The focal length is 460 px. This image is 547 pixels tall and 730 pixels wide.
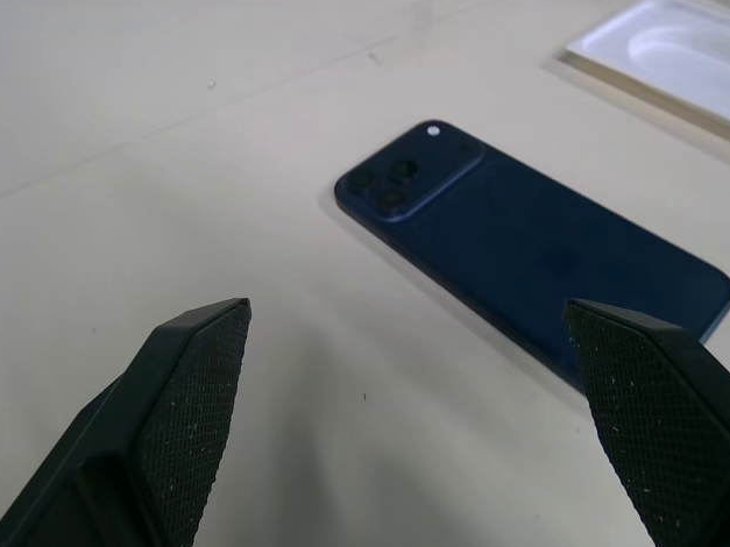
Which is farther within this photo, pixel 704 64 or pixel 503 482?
pixel 704 64

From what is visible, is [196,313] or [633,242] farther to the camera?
[633,242]

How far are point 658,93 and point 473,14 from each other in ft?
0.437

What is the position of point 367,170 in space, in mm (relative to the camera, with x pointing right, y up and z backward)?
(1, 48, -213)

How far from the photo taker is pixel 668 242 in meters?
0.181

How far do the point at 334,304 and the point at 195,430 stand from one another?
11.0 cm

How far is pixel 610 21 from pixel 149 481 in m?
0.347

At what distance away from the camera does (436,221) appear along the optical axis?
19.4 centimetres

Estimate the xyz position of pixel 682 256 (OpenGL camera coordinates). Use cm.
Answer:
(12.4, 0.7, -17.7)

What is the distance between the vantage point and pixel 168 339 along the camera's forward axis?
74mm

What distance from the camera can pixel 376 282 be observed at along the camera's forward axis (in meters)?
0.186

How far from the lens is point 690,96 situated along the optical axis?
0.243 meters

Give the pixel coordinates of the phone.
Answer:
(517, 255)

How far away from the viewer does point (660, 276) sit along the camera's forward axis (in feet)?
0.567

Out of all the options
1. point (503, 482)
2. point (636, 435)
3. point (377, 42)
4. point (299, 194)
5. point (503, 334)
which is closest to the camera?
point (636, 435)

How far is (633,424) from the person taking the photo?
76 millimetres

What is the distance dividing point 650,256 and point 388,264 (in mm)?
103

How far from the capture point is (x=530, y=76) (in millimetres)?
265
